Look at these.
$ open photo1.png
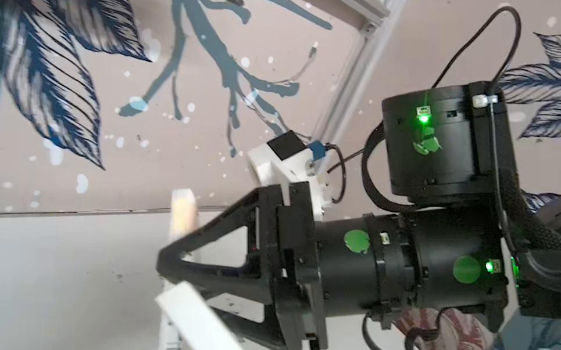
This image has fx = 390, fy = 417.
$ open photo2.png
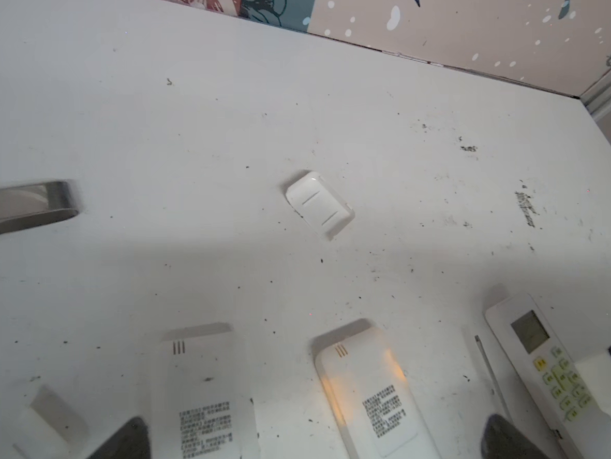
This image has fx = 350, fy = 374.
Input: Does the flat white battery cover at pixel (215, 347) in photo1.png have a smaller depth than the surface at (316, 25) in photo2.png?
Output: Yes.
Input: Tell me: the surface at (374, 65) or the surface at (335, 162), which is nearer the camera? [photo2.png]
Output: The surface at (335, 162).
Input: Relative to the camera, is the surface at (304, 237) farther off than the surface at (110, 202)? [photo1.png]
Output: No.
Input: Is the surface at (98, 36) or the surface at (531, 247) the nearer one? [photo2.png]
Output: The surface at (98, 36).
